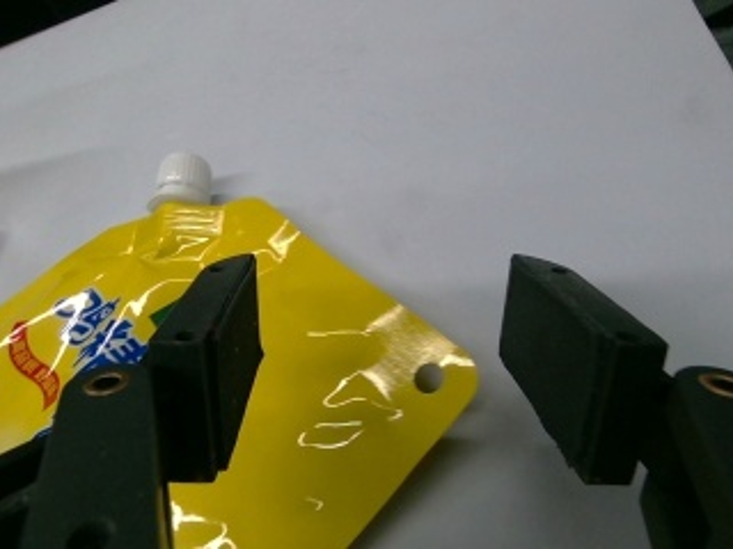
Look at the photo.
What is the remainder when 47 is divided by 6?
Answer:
The remainder is 5.
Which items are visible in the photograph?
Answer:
Yellow pouch with cap, gripper jaws, pale surface
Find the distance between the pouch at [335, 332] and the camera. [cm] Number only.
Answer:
14.0
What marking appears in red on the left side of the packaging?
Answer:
A curved red banner
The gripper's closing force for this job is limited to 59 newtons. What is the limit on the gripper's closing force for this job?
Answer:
The closing force is limited to 59 newtons.
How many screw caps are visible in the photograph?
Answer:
There is one screw cap visible.
